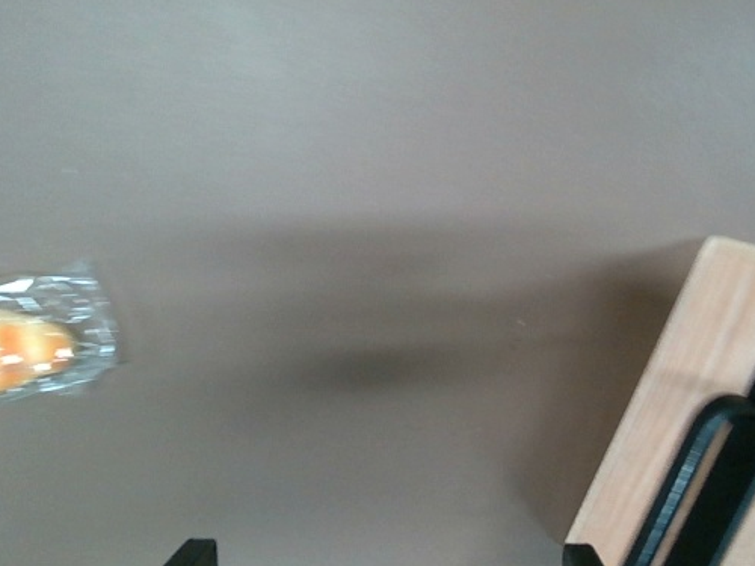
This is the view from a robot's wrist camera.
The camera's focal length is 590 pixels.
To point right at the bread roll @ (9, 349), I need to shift 11 inches to the left and 0 inches up.
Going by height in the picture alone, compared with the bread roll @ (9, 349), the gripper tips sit lower.
